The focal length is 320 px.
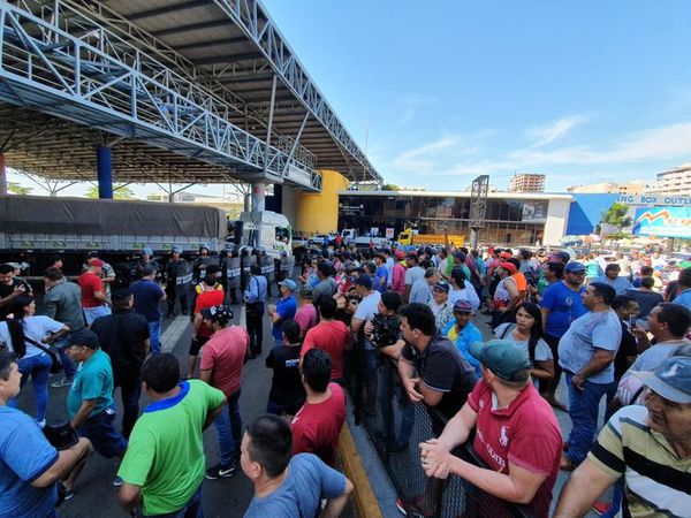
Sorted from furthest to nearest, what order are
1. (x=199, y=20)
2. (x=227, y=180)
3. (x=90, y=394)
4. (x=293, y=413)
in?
(x=227, y=180), (x=199, y=20), (x=293, y=413), (x=90, y=394)

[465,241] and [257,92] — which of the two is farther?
[465,241]

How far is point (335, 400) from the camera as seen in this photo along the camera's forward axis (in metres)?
2.25

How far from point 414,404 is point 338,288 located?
127 inches

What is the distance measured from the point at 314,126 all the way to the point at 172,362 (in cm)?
2367

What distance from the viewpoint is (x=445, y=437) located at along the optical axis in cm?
175

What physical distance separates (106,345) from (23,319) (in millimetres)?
1049

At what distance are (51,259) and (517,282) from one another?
42.1 ft

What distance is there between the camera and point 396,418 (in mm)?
3051

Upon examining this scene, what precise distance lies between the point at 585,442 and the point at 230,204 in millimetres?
76370

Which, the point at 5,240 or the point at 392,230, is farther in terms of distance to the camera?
the point at 392,230

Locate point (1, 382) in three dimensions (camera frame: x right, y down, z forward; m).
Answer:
(-1.88, 0.68, 1.74)

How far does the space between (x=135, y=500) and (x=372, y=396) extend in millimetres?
2426

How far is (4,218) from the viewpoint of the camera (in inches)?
368

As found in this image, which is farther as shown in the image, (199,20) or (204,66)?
(204,66)

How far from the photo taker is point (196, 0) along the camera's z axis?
10.3 meters

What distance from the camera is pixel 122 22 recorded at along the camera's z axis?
36.3 feet

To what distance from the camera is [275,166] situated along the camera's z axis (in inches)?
833

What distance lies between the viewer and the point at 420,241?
29.0m

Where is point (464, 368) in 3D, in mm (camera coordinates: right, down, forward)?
(825, 761, 2191)

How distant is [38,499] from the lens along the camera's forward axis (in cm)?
173

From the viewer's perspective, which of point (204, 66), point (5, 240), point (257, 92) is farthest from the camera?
point (257, 92)

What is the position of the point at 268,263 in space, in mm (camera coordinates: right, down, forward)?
(-2214, 117, 9156)
